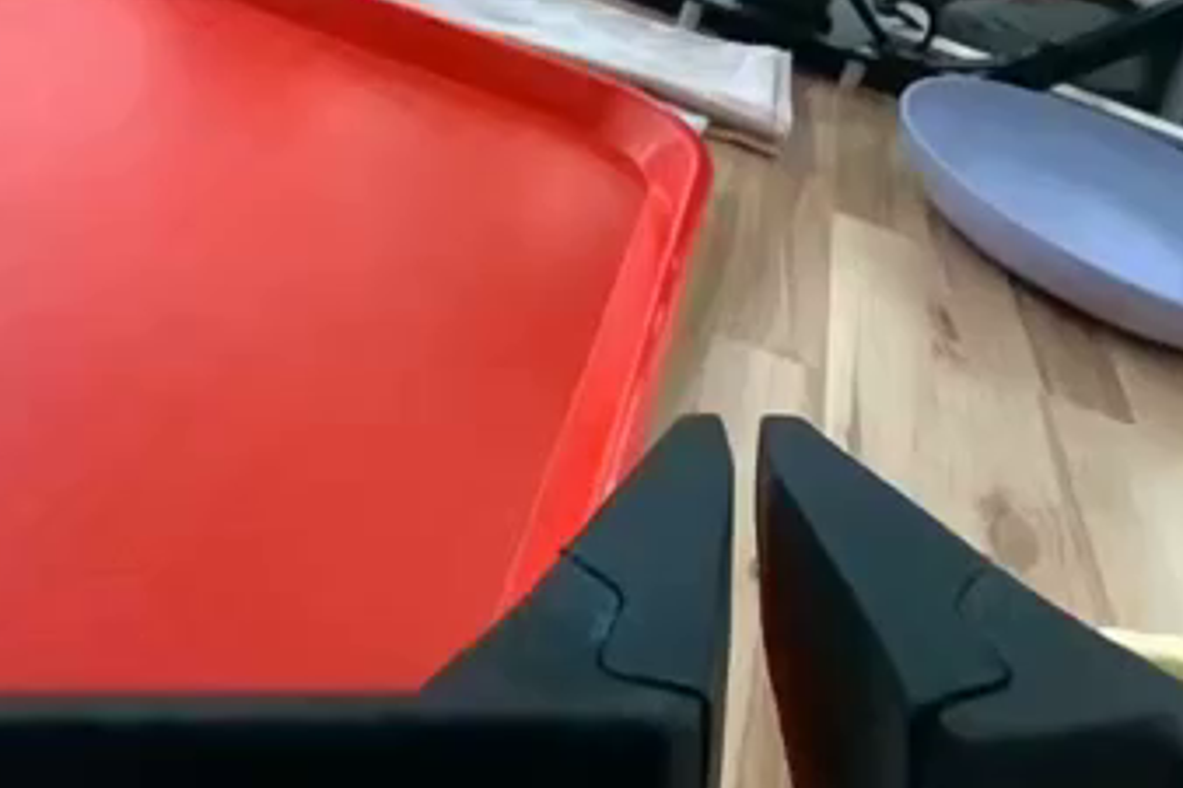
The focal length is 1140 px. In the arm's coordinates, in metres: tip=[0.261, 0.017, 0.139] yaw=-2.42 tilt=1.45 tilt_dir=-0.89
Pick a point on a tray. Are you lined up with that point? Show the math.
Tray: at (103, 271)
Where the gripper would land, going straight down: below the picture
Offset right in the picture ≈ -0.143 m
Offset up in the picture ≈ 0.215 m
Picture right, in the arm's axes = (cos(yaw), sin(yaw)) = (cos(-2.42), sin(-2.42)) = (-0.751, -0.661)
Picture up, in the arm's axes = (-sin(yaw), cos(yaw)) = (0.661, -0.751)
Move = offset right * picture right + offset up * picture up = -0.143 * (-0.751, -0.661) + 0.215 * (0.661, -0.751) = (0.250, -0.067) m
Goal = tip + move = (0.261, 0.017) + (0.250, -0.067) = (0.511, -0.050) m
Distance to move = sqrt(0.250^2 + (-0.067)^2) = 0.259 m
Lined up (within 0.02 m)? 0.259 >= 0.02, so no
